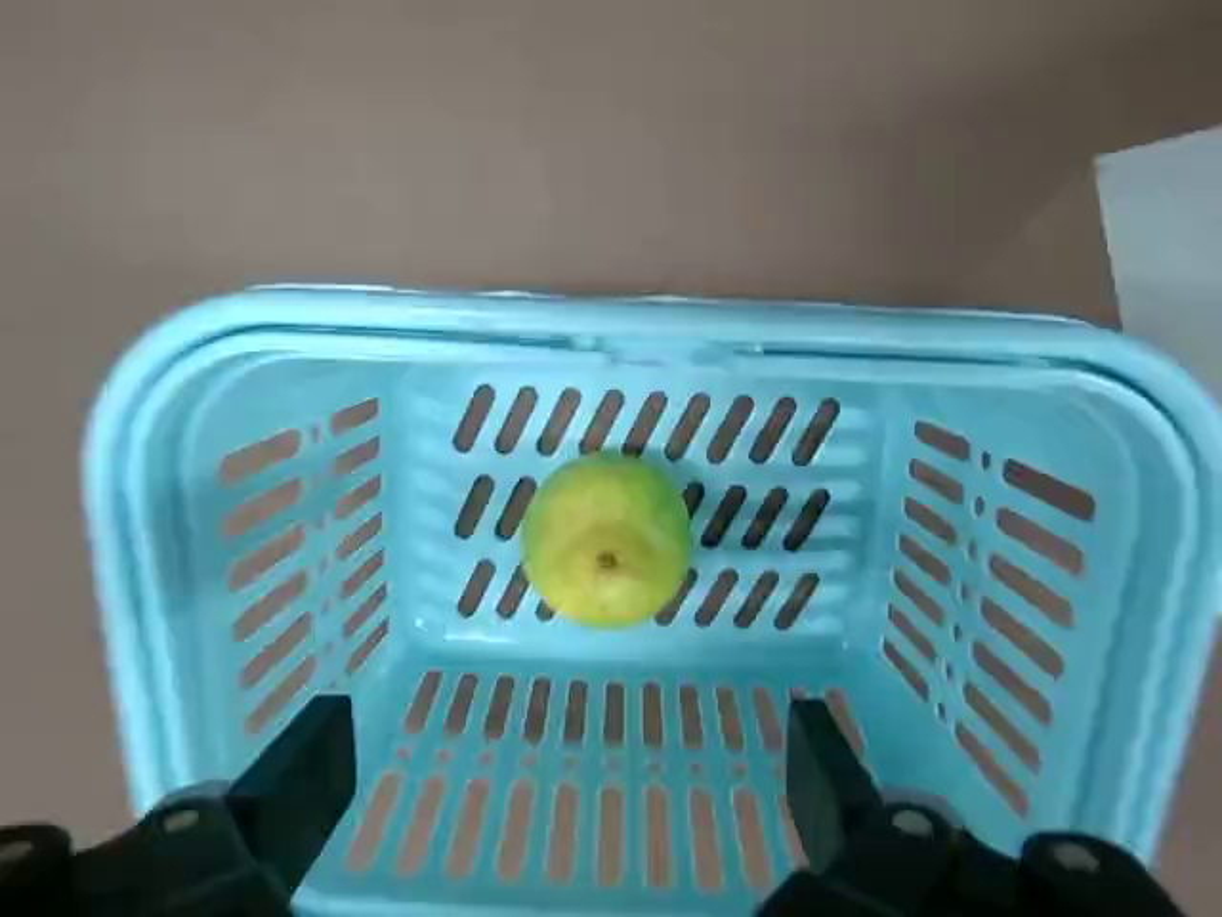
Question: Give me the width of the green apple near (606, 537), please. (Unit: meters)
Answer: 0.078

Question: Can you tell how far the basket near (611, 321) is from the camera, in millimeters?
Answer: 193

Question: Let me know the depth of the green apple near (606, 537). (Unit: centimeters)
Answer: 32.6

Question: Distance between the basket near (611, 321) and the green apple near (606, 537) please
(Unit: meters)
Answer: 0.150

